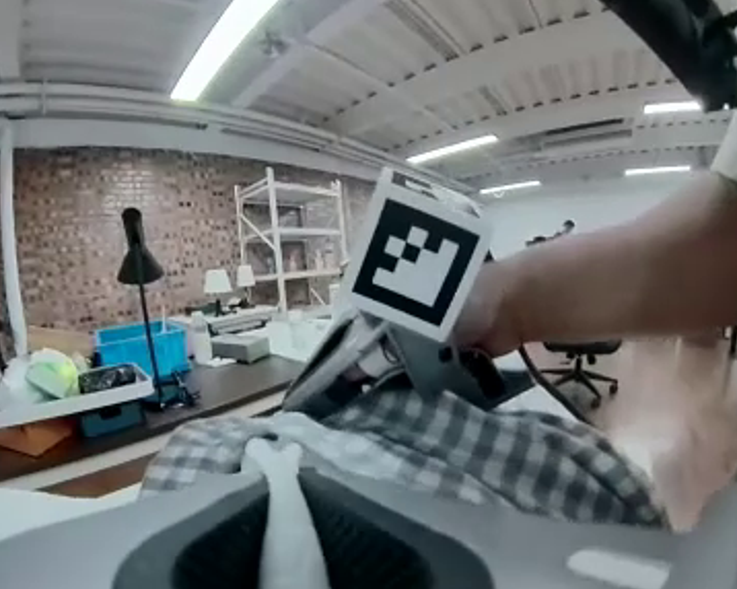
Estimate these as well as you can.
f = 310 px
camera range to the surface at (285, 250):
3.54 m
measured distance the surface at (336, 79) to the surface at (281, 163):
1.16 m
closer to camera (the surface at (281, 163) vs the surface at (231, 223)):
the surface at (231, 223)
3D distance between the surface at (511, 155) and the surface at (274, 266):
4.31 m
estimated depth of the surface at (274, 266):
3.32 m
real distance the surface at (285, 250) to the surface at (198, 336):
2.65 m
